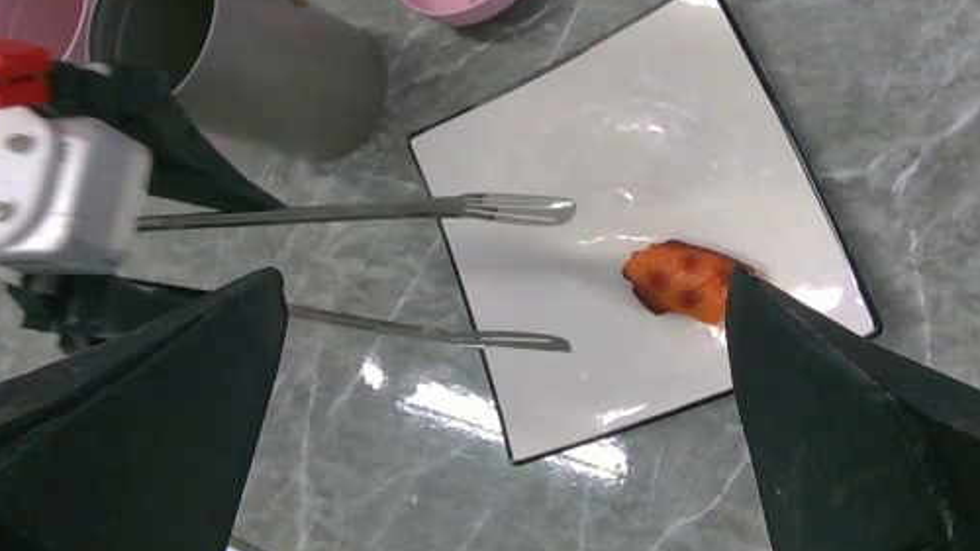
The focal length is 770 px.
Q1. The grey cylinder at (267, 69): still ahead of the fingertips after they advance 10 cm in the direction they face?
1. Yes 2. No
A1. 1

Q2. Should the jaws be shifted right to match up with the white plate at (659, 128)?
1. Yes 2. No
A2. 1

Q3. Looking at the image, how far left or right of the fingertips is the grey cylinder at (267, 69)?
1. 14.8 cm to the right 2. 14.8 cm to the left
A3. 2

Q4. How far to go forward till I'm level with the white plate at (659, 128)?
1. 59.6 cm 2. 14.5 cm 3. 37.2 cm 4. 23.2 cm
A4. 4

